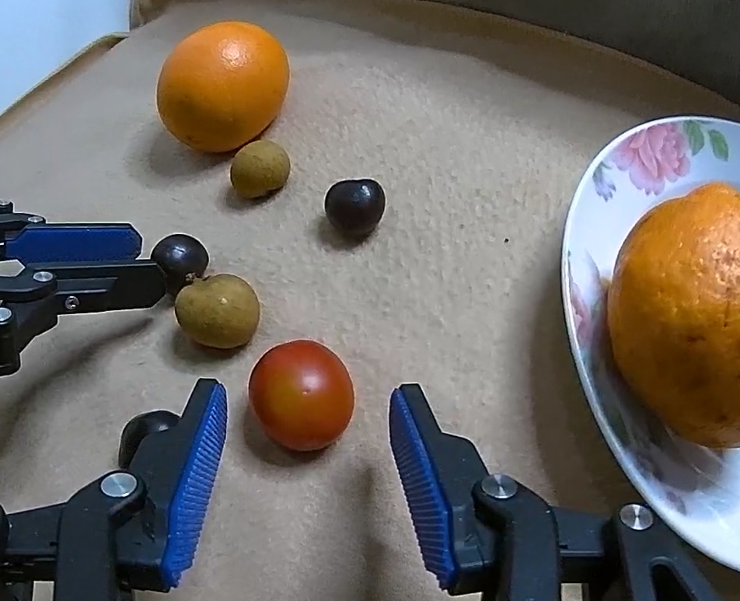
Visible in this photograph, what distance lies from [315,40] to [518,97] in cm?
13.8

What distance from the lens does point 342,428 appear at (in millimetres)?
138

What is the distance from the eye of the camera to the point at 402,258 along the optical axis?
180 mm

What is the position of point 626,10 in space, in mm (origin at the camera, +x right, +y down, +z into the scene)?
(132, -136, 177)

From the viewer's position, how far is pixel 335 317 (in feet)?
0.560

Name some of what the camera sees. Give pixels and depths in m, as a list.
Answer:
- flowered plate (642,148): 0.161 m
- red tomato (302,394): 0.130 m
- orange (709,314): 0.086 m
- beige blanket (455,264): 0.176 m

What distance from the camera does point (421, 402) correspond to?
0.110 m

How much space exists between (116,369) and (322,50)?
0.712 ft

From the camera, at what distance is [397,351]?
0.528 feet

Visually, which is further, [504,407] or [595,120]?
[595,120]

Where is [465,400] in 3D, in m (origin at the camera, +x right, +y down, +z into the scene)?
(0.031, 0.032, 0.148)

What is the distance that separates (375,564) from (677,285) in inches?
4.23

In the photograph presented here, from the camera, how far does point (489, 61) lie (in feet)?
0.777

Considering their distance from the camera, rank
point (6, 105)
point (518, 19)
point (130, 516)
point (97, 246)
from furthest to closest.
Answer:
point (6, 105) > point (518, 19) > point (97, 246) > point (130, 516)

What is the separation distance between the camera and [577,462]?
13.2cm

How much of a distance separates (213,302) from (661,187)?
0.576ft

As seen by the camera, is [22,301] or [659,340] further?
[22,301]

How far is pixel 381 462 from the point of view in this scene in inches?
5.54
